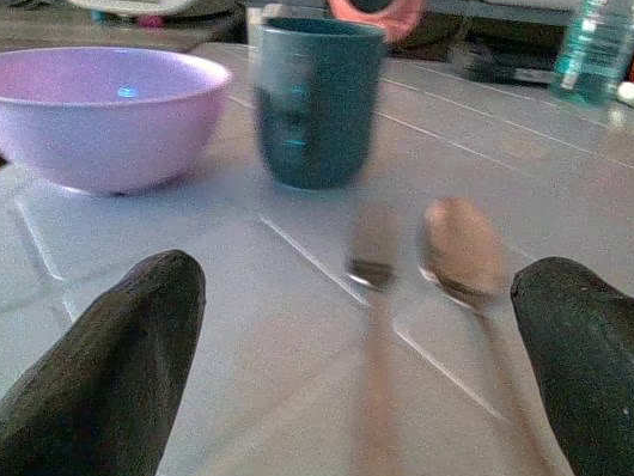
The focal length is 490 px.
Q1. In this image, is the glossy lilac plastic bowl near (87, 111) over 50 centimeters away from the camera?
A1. no

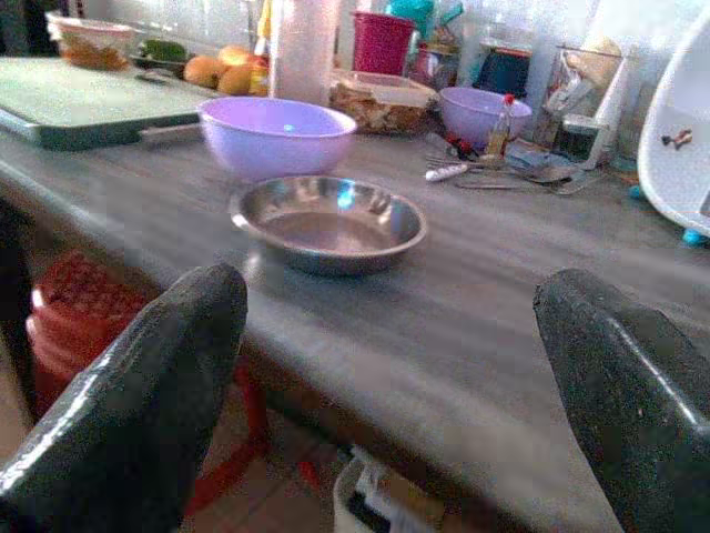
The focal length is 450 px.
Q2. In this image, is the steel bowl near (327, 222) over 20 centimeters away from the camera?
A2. yes

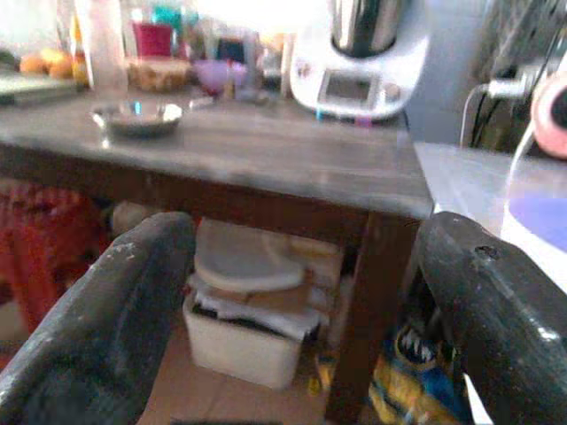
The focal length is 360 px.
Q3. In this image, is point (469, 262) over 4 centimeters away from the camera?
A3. yes

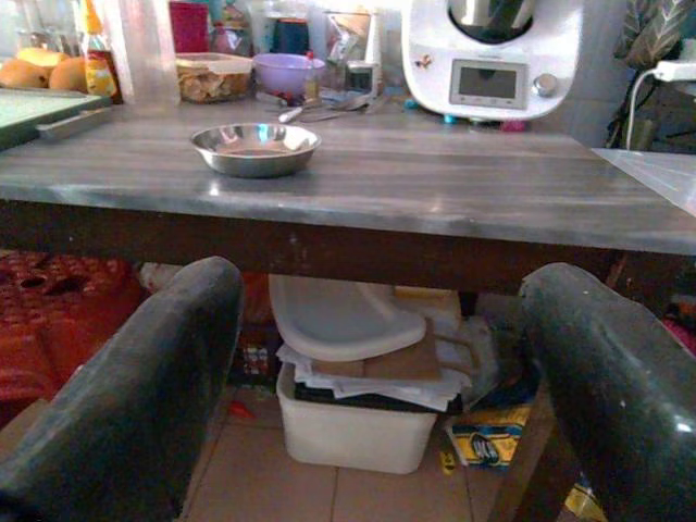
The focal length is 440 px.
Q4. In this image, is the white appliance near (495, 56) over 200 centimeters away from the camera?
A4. no

